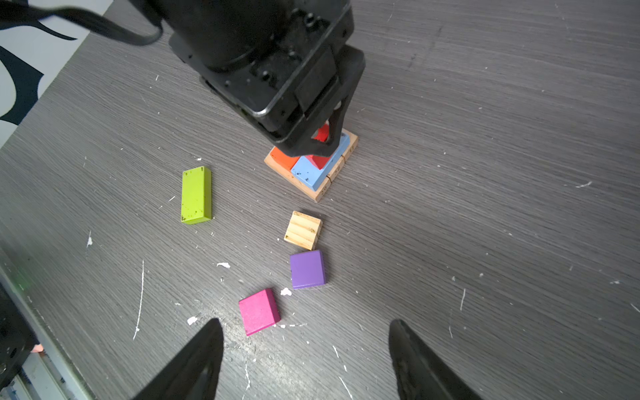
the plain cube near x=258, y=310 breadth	3 centimetres.
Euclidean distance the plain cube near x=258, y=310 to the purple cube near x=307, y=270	6 centimetres.
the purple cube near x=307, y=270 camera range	21 centimetres.
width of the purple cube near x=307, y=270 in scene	3 centimetres.
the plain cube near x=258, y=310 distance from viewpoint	21 centimetres.
